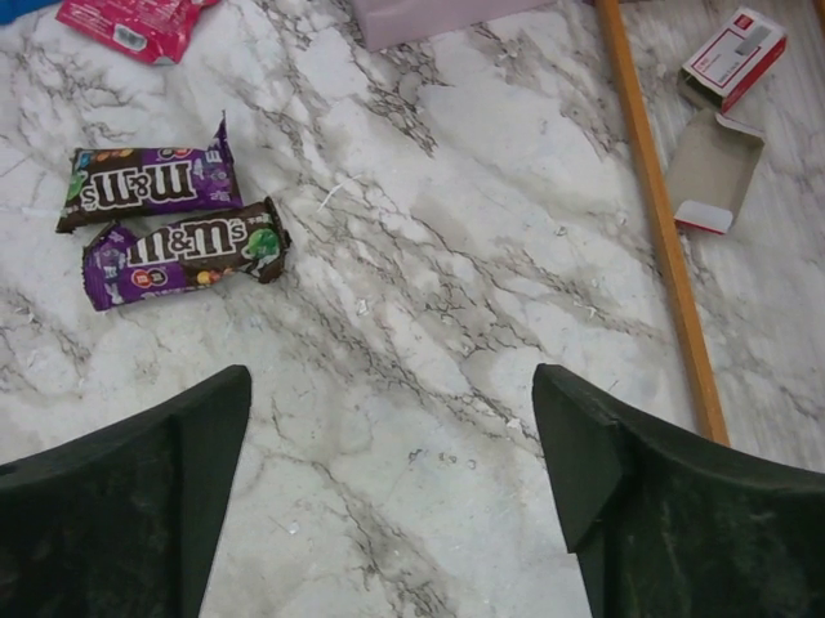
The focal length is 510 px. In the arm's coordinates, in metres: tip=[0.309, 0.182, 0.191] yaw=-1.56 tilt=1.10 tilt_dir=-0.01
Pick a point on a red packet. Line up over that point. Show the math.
Red packet: at (150, 31)
Going straight down, the gripper lands at: (389, 401)
Gap right in the picture ≈ -0.167 m
Gap up in the picture ≈ 0.255 m
Picture right, in the arm's axes = (cos(yaw), sin(yaw)) = (cos(-1.56), sin(-1.56)) = (0.011, -1.000)
Picture up, in the arm's axes = (-sin(yaw), cos(yaw)) = (1.000, 0.011)
Move = gap right × picture right + gap up × picture up = -0.167 × (0.011, -1.000) + 0.255 × (1.000, 0.011) = (0.253, 0.170) m
Target = tip + move = (0.309, 0.182) + (0.253, 0.170) = (0.562, 0.352) m
Distance to move = √(0.253² + 0.170²) = 0.305 m
Lined up before moving (within 0.02 m)? 0.305 ≥ 0.02, so no
